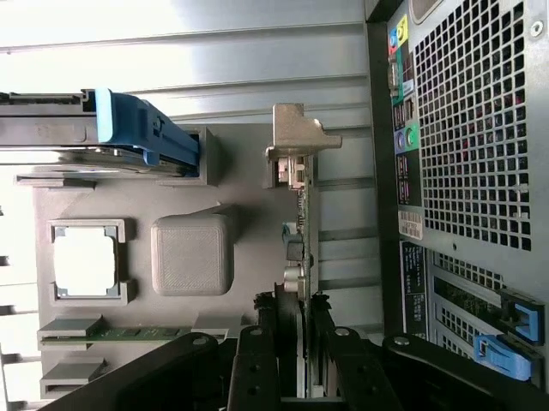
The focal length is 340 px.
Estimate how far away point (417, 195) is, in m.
0.218
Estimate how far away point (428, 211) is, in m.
0.205
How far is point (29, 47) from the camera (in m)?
0.258
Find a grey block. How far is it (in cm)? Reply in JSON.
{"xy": [193, 253], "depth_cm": 12.1}
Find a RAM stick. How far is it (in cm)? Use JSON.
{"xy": [112, 333], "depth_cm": 25.0}
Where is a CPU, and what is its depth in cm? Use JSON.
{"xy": [84, 261], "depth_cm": 24.4}
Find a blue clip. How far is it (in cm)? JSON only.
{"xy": [141, 129], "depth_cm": 11.3}
